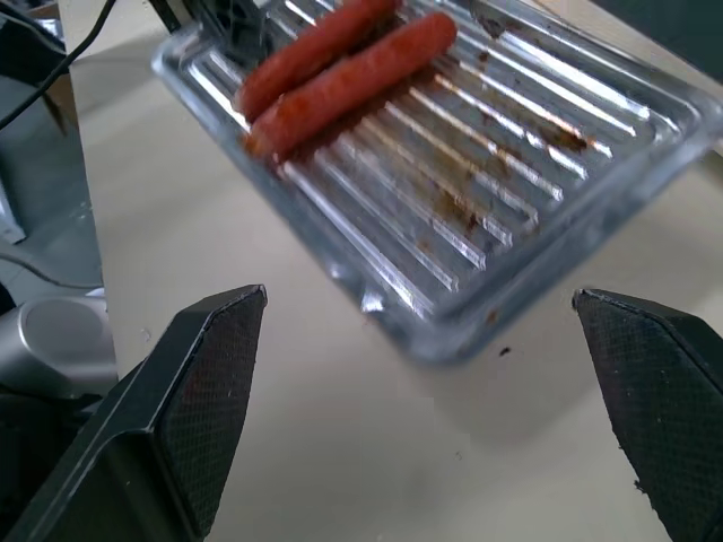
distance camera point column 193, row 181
About 0.272 m

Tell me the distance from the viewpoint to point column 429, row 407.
About 0.181 m

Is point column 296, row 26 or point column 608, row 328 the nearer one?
Point column 608, row 328

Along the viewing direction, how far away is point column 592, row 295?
About 0.095 m

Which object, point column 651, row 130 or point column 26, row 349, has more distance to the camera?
Point column 26, row 349

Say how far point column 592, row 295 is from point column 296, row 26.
About 0.269 m

